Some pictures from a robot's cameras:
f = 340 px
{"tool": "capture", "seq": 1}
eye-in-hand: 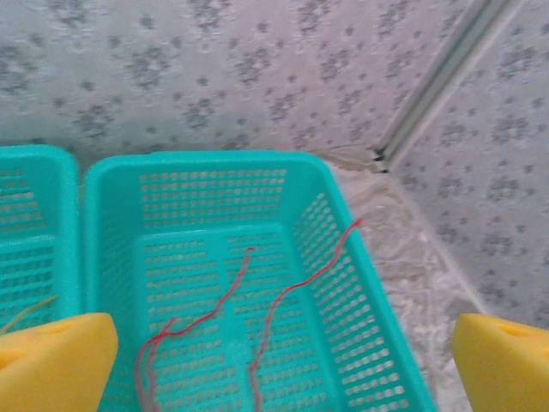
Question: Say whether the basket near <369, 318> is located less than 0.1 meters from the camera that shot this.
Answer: no

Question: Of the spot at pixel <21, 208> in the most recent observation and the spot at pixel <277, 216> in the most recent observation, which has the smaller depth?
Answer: spot at pixel <21, 208> in the most recent observation

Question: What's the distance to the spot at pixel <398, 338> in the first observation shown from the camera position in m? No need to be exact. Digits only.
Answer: 0.30

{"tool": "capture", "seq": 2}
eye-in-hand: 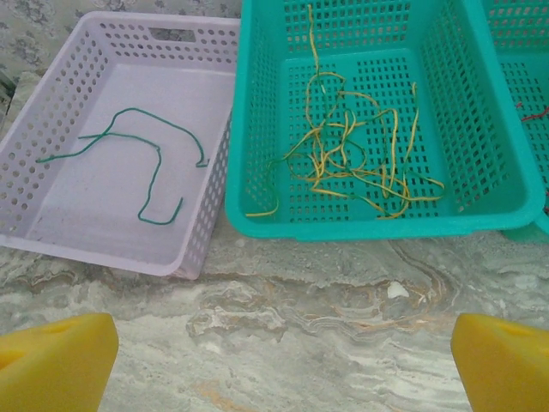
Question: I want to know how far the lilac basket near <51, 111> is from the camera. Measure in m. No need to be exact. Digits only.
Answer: 0.43

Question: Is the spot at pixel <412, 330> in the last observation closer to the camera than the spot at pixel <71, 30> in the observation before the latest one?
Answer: no

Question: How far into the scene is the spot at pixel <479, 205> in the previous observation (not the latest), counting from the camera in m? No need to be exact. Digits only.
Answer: 0.52

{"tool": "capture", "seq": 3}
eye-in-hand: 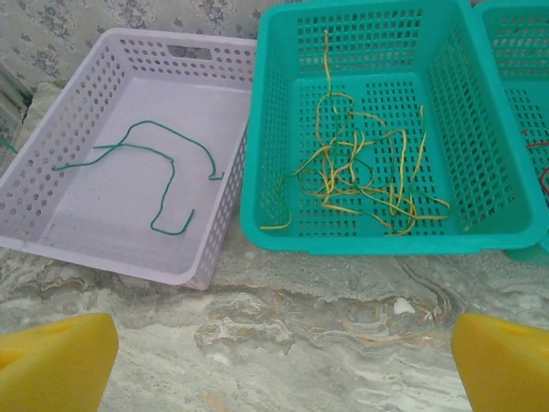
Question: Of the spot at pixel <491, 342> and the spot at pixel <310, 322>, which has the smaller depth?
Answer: spot at pixel <491, 342>

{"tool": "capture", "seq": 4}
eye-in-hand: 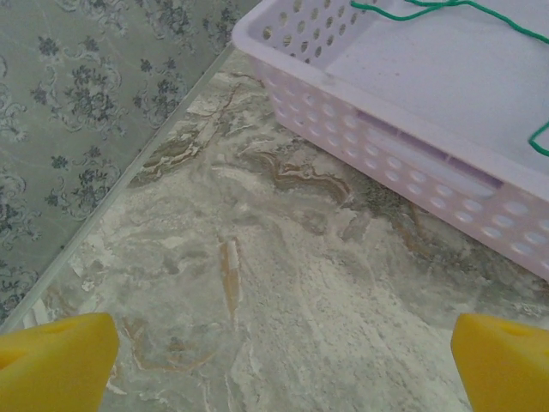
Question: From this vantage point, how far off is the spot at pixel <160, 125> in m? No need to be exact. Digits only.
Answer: 0.35

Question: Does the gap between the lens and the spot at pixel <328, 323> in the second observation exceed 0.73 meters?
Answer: no

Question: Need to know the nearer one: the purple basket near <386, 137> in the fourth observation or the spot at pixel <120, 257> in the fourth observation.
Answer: purple basket near <386, 137> in the fourth observation

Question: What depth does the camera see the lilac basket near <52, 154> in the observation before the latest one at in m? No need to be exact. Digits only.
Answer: 0.43

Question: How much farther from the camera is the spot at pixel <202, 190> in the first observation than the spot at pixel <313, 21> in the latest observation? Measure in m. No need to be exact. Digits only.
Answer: 0.15

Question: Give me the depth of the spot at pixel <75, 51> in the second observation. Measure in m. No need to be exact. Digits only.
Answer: 0.45

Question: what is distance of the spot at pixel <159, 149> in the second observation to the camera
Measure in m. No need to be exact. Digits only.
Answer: 0.45

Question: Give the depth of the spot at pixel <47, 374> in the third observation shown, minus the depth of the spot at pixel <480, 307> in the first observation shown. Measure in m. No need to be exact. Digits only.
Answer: -0.41

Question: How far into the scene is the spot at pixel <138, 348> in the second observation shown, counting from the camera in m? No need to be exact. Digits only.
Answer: 0.35

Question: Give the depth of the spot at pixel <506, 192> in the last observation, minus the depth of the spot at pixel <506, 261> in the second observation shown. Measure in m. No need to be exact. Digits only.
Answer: -0.22

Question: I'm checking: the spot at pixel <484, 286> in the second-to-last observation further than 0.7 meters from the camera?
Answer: no

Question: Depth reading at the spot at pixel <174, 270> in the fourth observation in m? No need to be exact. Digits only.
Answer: 0.22

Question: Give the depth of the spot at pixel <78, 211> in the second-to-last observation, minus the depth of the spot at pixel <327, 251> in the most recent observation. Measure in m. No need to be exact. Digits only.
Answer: 0.23

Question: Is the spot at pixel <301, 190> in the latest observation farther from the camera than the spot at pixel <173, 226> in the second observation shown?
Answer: no

